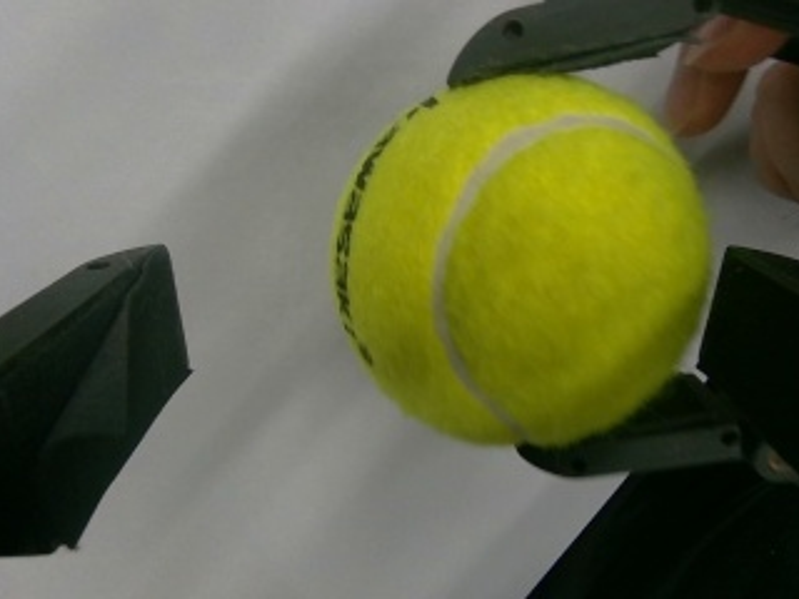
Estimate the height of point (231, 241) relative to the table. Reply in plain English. Its height is 0.0 centimetres.
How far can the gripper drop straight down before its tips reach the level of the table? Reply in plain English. The drop is 7.4 centimetres.
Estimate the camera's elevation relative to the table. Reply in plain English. It's 17.7 centimetres up.
